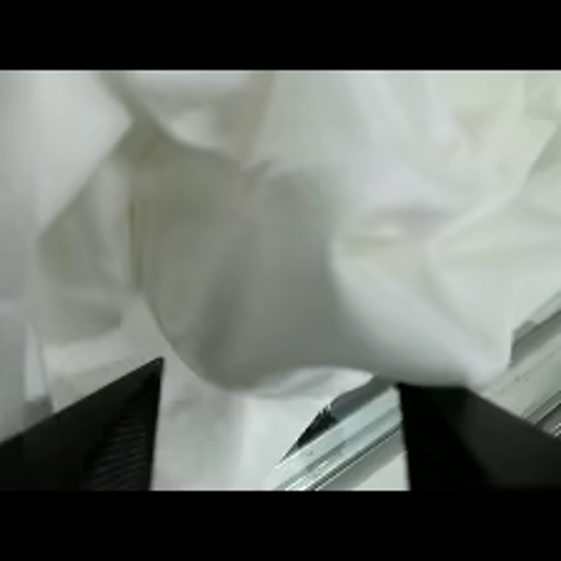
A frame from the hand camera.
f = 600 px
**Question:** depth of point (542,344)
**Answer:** 41.4 centimetres, roughly.

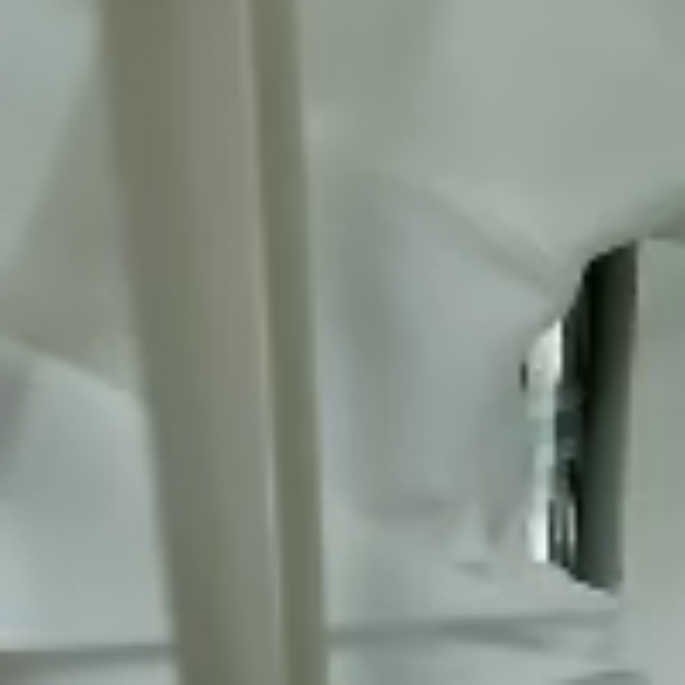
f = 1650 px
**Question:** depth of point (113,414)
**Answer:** 25.3 centimetres, roughly.

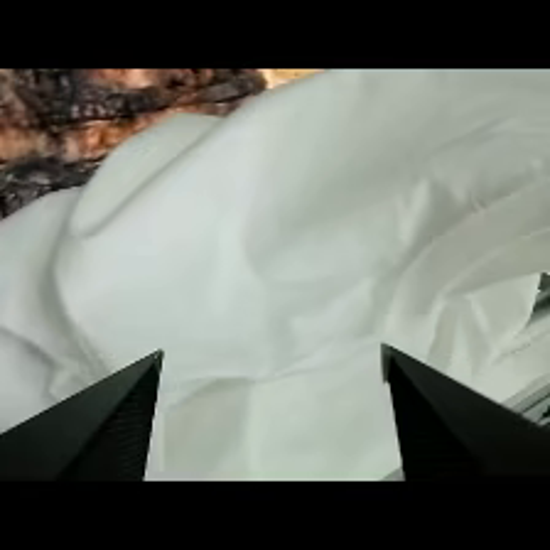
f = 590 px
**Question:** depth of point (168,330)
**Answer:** 32.7 centimetres, roughly.

